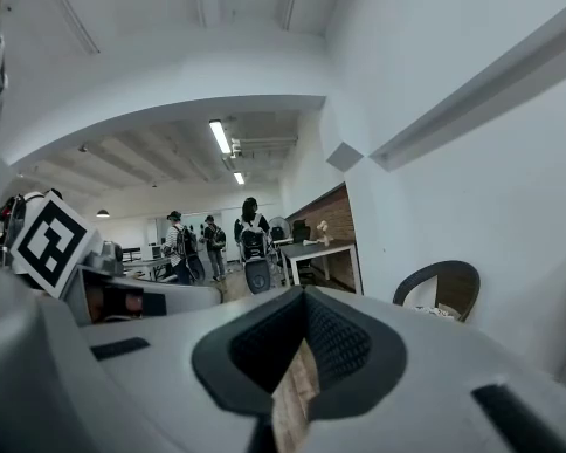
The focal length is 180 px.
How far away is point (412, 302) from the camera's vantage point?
103.5 centimetres

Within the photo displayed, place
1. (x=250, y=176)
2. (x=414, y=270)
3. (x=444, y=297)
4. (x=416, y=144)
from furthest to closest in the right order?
(x=250, y=176)
(x=414, y=270)
(x=416, y=144)
(x=444, y=297)

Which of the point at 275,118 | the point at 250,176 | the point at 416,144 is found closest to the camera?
the point at 416,144

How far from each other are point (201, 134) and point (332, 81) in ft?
11.271

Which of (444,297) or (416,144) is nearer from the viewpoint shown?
(444,297)

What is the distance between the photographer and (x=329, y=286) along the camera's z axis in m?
2.748

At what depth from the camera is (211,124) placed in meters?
2.554

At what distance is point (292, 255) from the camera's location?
75.99 inches

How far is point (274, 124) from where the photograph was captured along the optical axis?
10.341 feet

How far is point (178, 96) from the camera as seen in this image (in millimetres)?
1140

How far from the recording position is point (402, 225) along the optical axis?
1147mm

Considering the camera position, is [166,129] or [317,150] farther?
[166,129]

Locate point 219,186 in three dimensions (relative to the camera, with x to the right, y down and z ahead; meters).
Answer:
(-2.326, -1.392, 6.144)

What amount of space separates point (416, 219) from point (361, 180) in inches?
20.48

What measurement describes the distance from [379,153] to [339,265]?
181.8 cm

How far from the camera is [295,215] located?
5.008 metres

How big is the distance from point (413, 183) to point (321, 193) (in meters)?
1.550

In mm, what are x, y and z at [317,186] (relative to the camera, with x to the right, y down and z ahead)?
(519, -599, 2574)

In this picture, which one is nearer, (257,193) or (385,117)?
(385,117)

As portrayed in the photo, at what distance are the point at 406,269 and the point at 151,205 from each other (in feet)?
25.051

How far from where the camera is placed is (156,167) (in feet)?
15.293

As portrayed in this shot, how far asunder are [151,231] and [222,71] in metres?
6.905

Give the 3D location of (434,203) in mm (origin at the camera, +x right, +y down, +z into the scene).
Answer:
(907, -114, 832)
